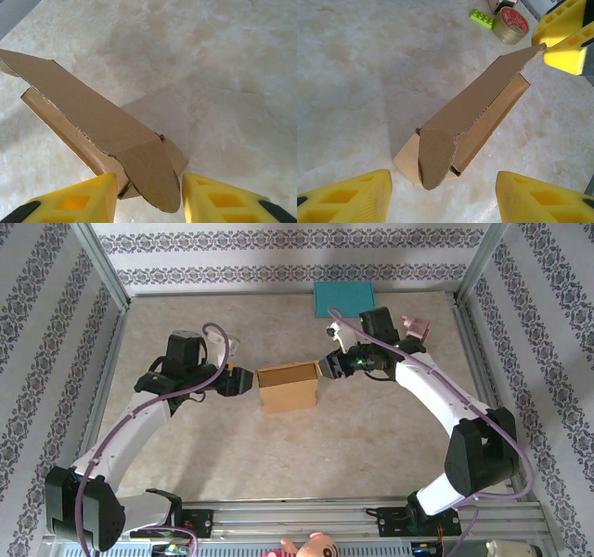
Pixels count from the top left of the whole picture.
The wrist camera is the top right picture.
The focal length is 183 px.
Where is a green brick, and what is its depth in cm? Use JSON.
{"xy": [482, 18], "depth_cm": 48.4}
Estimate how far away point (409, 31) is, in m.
0.386
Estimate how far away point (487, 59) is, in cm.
44.3
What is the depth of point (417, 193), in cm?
27.0
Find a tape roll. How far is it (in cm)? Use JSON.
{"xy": [511, 21], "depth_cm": 47.7}
